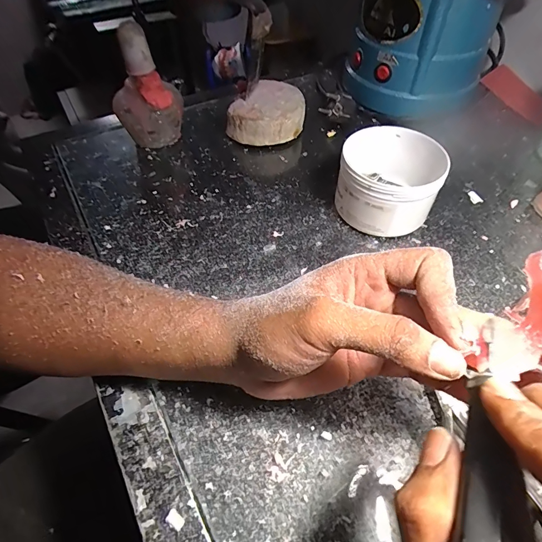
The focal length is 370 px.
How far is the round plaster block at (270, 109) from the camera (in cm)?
44.5
